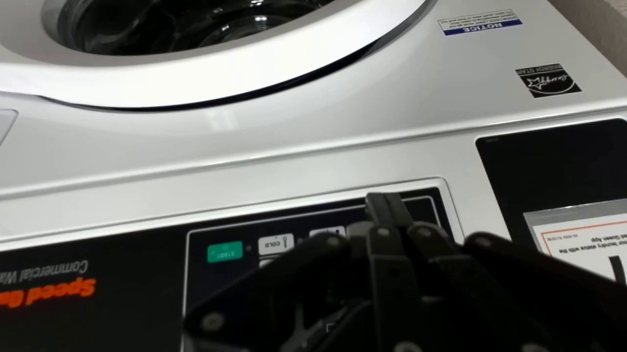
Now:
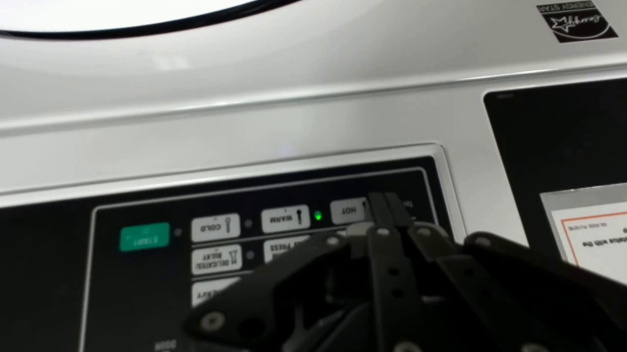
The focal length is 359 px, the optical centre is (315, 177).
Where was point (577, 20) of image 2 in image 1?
[548, 80]
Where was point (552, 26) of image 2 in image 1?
[528, 85]
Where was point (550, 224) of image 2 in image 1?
[532, 236]
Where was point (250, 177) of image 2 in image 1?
[300, 207]
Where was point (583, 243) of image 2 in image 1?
[559, 250]
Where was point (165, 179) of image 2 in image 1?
[237, 210]
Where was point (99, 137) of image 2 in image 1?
[188, 180]
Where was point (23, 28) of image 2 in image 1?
[128, 104]
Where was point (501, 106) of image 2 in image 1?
[490, 148]
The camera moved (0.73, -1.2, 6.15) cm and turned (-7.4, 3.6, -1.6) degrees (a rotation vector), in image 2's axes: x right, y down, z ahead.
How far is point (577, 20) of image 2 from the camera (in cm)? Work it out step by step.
Match in image 1: (548, 80)
Lens distortion: small
With the camera's turn undone = (548, 80) rotated by (7.4, -3.6, 1.6) degrees = (529, 39)
Disparity in x = 529 - 577 = -48 px
Pixels from centre = 529 - 315 = 214 px
Depth = (focal length * move right - pixels from centre * move ahead) / disparity = (359 * 0.73 - 214 * 6.15) / (-48) = (262.07 - 1316.1) / (-48) = -1054.03 / (-48) = 22.0 cm
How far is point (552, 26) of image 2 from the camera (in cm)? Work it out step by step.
Match in image 1: (528, 85)
Lens distortion: small
With the camera's turn undone = (528, 85) rotated by (7.4, -3.6, 1.6) degrees = (510, 44)
Disparity in x = 510 - 552 = -42 px
Pixels from centre = 510 - 315 = 195 px
Depth = (focal length * move right - pixels from centre * move ahead) / disparity = (359 * 0.73 - 195 * 6.15) / (-42) = (262.07 - 1199.25) / (-42) = -937.18 / (-42) = 22.3 cm
